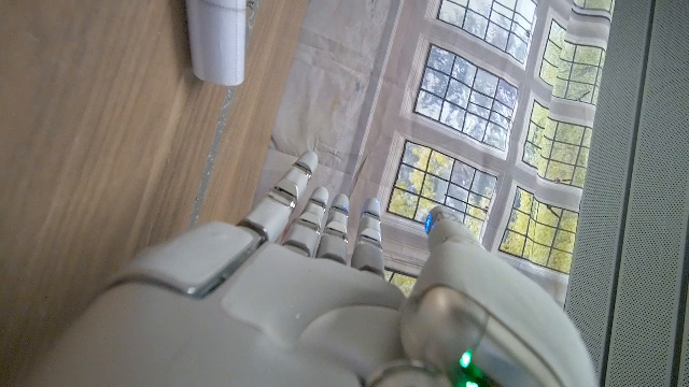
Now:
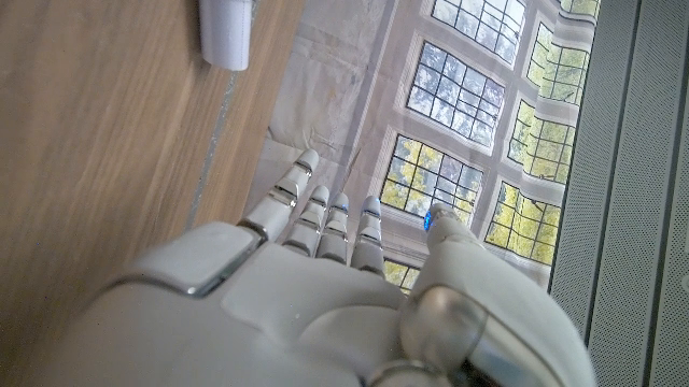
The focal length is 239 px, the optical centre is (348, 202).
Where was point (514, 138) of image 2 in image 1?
[528, 140]
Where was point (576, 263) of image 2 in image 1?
[594, 269]
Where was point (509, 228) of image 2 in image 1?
[524, 235]
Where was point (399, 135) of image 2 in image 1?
[407, 142]
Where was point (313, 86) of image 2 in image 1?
[317, 94]
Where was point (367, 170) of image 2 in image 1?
[374, 178]
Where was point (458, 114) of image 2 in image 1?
[469, 117]
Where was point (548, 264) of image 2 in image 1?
[566, 273]
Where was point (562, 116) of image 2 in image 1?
[578, 117]
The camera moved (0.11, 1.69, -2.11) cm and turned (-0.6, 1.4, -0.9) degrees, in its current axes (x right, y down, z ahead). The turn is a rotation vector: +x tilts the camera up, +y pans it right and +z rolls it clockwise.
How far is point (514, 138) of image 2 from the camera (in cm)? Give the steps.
In image 1: (528, 140)
Lens distortion: small
Corrected for the turn = (528, 140) rotated by (0.6, -1.4, 0.9) degrees = (520, 141)
Disparity in x = 520 - 514 = 6 px, too small to triangulate
Depth ~ 67.4 cm
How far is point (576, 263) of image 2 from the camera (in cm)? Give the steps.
In image 1: (594, 269)
Lens distortion: small
Corrected for the turn = (594, 269) rotated by (0.6, -1.4, 0.9) degrees = (581, 268)
Disparity in x = 581 - 576 = 5 px, too small to triangulate
Depth ~ 110.7 cm
